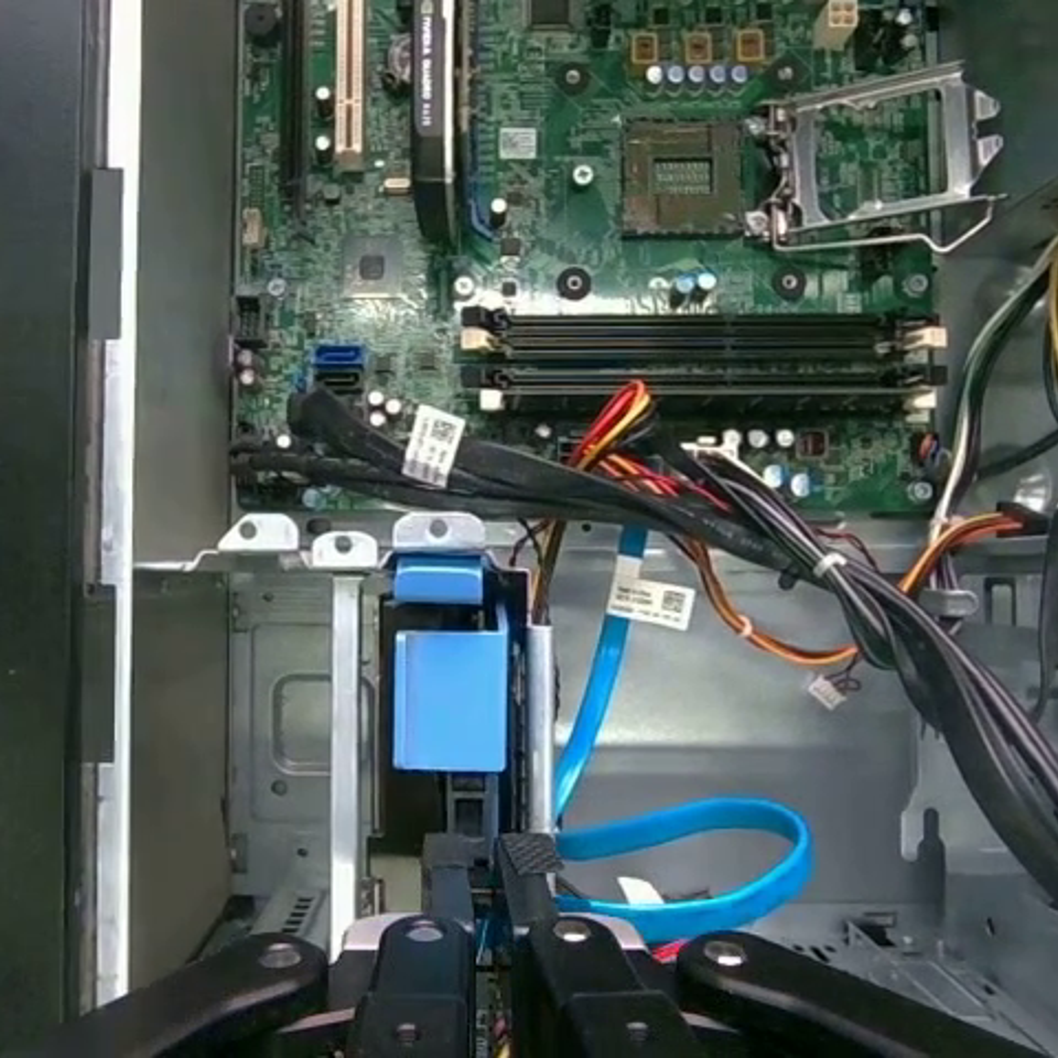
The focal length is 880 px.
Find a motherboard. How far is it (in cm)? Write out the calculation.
Position in the image: (512, 203)
Endpoints: (239, 256), (931, 256)
Size in the image = 931 - 239 = 692 px
Physical size ≈ 24.3 cm
Depth = focal length · physical size / size in the image = 880 · 24.3 / 692 = 30.9 cm
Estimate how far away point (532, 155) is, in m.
0.311
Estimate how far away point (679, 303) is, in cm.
30.4
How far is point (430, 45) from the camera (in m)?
0.242
